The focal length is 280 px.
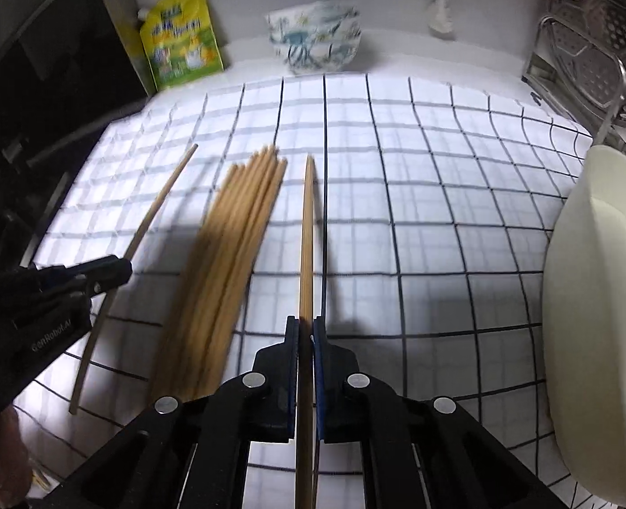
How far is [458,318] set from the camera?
0.148 metres

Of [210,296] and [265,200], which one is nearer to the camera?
[210,296]

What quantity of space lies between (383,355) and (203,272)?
0.412 ft

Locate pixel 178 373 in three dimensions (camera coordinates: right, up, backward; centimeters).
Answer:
(-8.1, -7.2, -14.2)

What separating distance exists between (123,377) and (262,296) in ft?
0.382

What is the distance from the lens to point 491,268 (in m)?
0.161

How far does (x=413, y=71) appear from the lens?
31.3 cm

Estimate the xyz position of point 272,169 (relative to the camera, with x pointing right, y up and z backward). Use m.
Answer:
(-0.032, 0.069, -0.215)

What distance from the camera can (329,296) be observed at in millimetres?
162

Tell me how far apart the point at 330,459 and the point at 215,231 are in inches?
6.52

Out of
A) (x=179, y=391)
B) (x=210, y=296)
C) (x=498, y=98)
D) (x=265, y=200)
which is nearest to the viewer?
(x=179, y=391)

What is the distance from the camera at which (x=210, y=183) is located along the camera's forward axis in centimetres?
22.0

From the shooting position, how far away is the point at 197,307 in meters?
0.162

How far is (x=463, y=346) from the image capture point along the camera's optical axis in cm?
13.9

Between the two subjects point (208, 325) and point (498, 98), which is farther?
point (498, 98)

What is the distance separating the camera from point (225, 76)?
1.146ft

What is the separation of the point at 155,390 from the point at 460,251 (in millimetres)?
219

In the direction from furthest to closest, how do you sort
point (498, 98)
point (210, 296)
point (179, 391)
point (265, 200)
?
point (498, 98) > point (265, 200) > point (210, 296) > point (179, 391)

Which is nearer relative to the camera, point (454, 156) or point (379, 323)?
point (379, 323)

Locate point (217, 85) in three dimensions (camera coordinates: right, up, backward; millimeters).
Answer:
(-138, 252, -336)

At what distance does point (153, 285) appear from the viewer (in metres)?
0.176

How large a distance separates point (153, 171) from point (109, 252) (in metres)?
0.097

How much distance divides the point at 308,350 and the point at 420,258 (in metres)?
0.100
